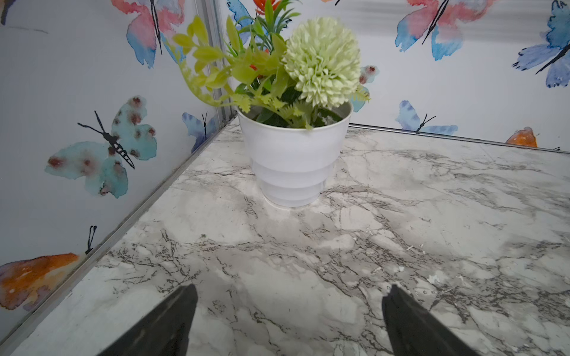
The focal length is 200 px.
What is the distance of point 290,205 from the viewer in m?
0.255

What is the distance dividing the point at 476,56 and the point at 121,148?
1.960ft

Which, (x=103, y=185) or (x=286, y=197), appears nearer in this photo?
(x=286, y=197)

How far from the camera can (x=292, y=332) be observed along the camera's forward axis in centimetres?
16.3

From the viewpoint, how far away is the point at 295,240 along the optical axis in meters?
0.224

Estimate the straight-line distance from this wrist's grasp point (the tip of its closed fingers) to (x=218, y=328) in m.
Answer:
0.110

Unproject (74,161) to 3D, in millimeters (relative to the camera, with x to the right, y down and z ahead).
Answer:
(-259, -23, 242)

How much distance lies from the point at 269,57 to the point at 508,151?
0.470 m

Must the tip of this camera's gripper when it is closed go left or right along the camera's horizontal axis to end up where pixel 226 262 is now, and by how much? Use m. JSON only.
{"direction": "left", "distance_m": 0.062}

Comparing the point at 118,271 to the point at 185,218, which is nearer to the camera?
the point at 118,271

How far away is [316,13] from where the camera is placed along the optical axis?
14.23 inches

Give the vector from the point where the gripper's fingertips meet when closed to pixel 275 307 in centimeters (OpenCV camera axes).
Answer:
(-1.1, 5.3, 8.1)

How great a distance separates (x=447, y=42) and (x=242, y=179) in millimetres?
411

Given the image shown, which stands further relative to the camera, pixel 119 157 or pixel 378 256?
pixel 119 157

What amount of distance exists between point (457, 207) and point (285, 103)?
0.870ft

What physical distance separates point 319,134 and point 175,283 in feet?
0.619

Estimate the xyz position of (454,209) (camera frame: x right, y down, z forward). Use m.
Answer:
(0.220, 0.034, 0.261)

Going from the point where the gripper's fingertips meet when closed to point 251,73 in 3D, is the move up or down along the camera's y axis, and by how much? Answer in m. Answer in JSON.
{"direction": "up", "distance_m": 0.136}

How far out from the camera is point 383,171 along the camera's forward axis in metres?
0.316

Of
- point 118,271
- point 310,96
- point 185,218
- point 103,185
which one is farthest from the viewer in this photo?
point 103,185

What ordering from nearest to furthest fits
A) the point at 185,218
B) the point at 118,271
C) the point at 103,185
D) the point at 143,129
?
the point at 118,271, the point at 185,218, the point at 103,185, the point at 143,129

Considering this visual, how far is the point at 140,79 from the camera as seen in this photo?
0.306 metres

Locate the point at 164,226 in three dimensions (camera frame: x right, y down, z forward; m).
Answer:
(-0.145, 0.050, 0.235)

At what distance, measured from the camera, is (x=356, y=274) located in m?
0.197

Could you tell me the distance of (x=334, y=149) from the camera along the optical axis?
0.694 feet

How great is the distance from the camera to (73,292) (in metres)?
0.182

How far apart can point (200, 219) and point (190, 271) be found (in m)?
0.062
